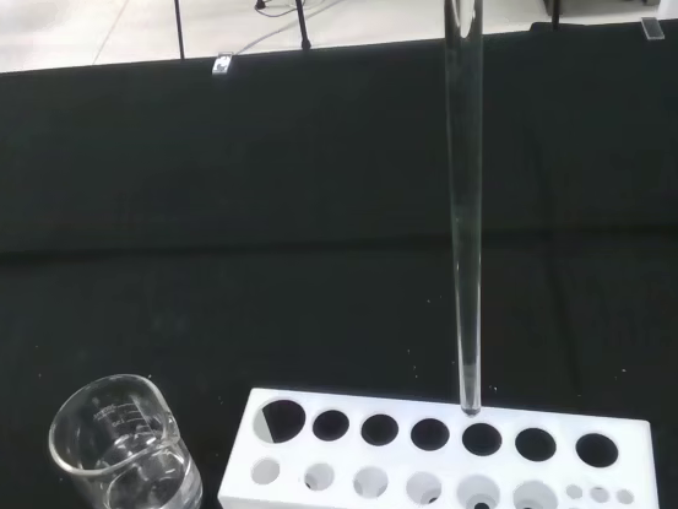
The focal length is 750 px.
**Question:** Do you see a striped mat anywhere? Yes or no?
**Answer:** No.

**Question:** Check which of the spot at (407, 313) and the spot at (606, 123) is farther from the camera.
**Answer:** The spot at (606, 123).

